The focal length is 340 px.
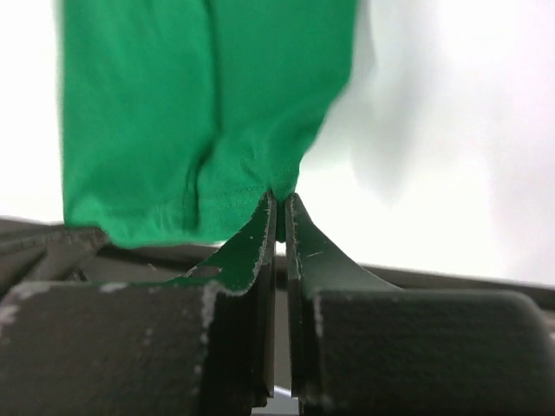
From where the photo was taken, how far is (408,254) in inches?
8.47

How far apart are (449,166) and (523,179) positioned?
3.6 centimetres

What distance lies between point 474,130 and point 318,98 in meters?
0.087

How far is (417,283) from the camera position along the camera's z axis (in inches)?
8.57

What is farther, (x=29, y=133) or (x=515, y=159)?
(x=29, y=133)

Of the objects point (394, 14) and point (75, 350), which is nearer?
point (75, 350)

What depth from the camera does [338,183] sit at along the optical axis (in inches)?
8.71

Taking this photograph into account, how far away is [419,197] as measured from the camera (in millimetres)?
202

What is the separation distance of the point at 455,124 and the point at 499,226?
0.062m

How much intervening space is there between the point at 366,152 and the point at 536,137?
0.281 feet

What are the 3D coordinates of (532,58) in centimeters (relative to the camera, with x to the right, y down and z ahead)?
(12.0, -7.2, 16.0)

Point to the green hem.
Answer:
(200,130)

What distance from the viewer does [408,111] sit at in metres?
0.190

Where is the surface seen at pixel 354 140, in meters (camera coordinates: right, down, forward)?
(0.045, -0.043, 0.209)

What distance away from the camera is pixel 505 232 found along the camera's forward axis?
18.7 centimetres

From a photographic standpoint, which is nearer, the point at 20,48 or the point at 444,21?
the point at 444,21

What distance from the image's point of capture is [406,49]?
0.182 metres

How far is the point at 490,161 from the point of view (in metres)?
0.180
